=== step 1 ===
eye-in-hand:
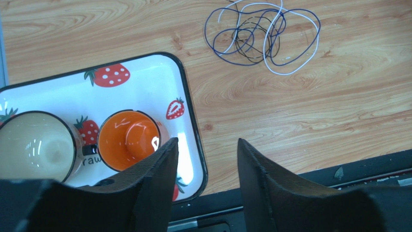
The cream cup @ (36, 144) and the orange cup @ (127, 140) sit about fifteen centimetres from each other.
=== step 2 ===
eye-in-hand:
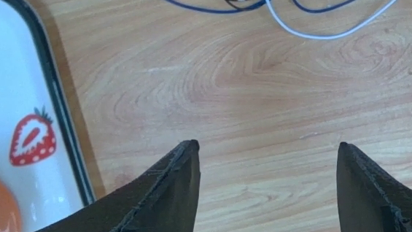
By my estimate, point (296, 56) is thirty-two centimetres from the camera.
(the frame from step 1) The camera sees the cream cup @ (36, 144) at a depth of thirty-five centimetres.
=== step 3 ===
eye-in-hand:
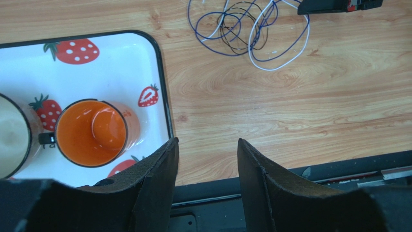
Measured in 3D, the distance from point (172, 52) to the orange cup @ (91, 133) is nineteen centimetres.
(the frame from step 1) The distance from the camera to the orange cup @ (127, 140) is thirty-six centimetres.
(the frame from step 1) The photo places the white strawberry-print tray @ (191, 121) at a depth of thirty-seven centimetres.
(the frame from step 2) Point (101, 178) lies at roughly thirty-four centimetres from the camera.
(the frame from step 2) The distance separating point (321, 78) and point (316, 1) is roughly five centimetres.
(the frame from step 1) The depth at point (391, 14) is forty centimetres.
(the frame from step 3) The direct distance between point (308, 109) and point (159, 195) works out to thirty-five centimetres.
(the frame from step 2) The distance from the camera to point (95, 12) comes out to thirty-two centimetres.
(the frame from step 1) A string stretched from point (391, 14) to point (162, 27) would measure forty-four centimetres.
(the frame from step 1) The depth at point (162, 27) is forty centimetres.
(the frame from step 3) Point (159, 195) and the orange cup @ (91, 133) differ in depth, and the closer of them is point (159, 195).
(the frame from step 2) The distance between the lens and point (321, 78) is thirty-two centimetres.
